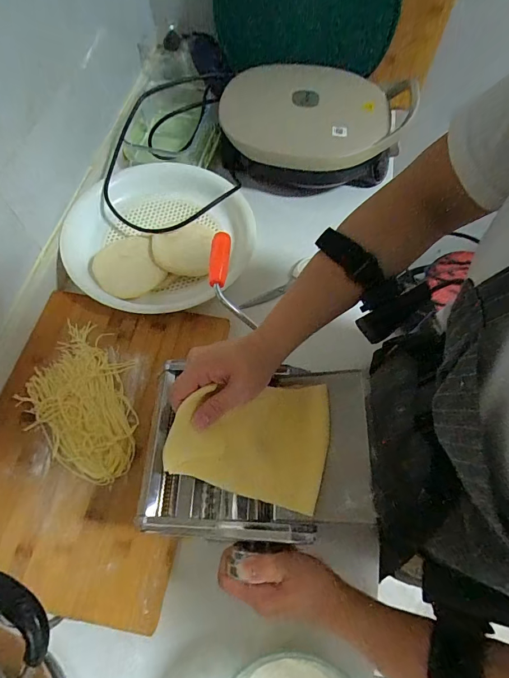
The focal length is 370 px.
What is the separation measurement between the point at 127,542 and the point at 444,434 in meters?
0.375

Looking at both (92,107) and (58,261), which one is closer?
(58,261)

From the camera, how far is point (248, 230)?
611mm

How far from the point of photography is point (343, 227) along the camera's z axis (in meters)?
0.367

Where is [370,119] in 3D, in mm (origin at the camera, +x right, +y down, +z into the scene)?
(200, -379, 645)

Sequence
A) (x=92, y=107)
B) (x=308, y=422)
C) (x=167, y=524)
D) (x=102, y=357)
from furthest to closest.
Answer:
(x=92, y=107)
(x=102, y=357)
(x=308, y=422)
(x=167, y=524)

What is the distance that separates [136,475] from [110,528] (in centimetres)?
6.4

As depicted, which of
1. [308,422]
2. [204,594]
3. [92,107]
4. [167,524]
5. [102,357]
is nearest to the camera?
[167,524]

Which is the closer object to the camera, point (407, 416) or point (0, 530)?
point (407, 416)

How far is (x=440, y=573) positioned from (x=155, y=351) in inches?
16.90

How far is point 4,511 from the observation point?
1.486 ft

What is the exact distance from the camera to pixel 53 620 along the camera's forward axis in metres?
0.410

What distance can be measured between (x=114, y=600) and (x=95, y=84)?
3.310 feet

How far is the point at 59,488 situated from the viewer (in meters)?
0.462

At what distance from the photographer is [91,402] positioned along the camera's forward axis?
504 mm

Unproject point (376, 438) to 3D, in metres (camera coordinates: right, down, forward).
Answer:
(0.121, 0.098, 0.370)

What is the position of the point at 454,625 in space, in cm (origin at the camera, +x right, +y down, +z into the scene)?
(16.2, 23.2, 30.2)

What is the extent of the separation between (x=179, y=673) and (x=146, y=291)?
18.77 inches

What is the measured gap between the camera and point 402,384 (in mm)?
374

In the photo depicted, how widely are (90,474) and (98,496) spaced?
0.029 m

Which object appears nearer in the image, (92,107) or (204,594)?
(204,594)

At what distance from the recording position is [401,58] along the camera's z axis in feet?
2.456

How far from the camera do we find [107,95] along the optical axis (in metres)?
0.956
